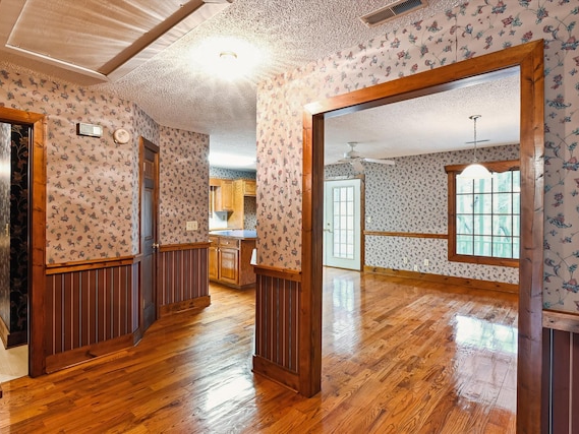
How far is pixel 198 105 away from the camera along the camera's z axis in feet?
11.1

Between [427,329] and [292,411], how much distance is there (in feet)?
7.02

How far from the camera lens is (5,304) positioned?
3.43m

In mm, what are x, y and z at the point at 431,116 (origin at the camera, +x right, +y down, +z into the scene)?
(1653, -1169, 3861)

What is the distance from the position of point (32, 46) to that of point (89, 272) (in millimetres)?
1818

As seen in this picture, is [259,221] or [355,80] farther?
[259,221]

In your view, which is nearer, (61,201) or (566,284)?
(566,284)

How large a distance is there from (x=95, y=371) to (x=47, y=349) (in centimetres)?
43

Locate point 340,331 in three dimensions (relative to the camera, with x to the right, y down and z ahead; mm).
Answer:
(560, 1267, 3653)

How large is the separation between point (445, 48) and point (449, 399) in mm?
2285

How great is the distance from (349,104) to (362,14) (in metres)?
0.51

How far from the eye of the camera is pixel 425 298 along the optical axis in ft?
16.5

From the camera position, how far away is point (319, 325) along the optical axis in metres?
2.45

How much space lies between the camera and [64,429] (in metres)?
2.00

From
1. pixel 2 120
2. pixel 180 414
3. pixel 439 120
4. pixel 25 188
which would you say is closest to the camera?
pixel 180 414

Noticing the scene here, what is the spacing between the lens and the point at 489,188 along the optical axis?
224 inches

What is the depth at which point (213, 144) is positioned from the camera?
18.0 feet

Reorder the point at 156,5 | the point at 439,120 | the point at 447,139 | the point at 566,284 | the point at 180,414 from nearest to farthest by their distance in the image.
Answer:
1. the point at 566,284
2. the point at 156,5
3. the point at 180,414
4. the point at 439,120
5. the point at 447,139

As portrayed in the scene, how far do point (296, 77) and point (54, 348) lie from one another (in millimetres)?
2974

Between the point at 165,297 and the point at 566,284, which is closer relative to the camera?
the point at 566,284

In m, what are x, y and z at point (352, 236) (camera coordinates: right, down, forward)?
(1.40, 0.43, 7.36)

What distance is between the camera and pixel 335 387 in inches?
98.1

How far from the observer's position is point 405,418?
2.13m
